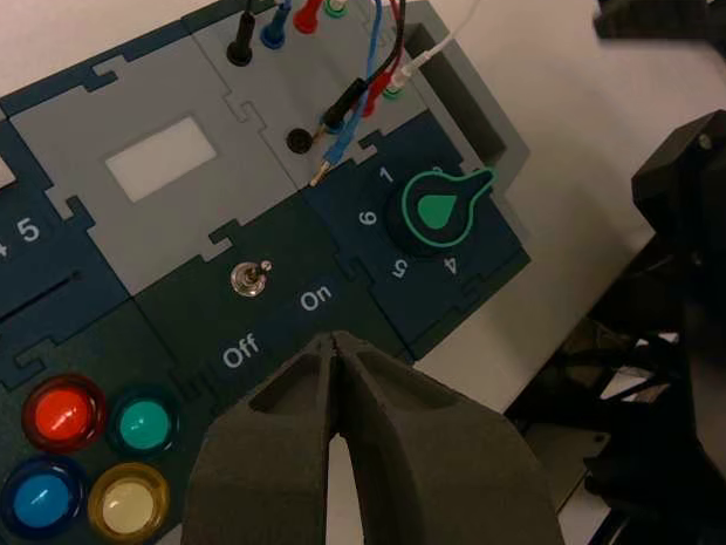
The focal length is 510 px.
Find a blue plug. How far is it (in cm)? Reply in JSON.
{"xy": [272, 34], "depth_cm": 27.0}
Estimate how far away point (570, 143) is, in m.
0.438
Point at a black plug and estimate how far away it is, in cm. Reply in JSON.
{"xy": [238, 52], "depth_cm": 26.2}
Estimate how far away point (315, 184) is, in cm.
26.6
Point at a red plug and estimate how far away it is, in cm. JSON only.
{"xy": [307, 16], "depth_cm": 27.5}
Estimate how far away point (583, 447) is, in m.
0.478
